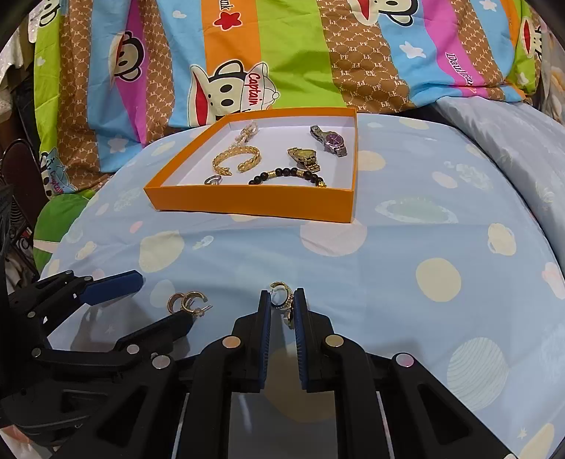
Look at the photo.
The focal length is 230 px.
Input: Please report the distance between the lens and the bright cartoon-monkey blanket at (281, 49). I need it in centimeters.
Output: Approx. 39.3 cm.
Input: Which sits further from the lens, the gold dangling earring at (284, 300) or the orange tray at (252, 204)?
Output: The orange tray.
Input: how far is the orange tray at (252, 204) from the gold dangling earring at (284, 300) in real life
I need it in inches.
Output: Approx. 3.4 in.
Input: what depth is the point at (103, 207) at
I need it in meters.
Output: Approx. 0.282 m.
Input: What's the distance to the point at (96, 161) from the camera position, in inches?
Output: Approx. 18.6 in.
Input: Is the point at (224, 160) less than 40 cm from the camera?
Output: Yes.
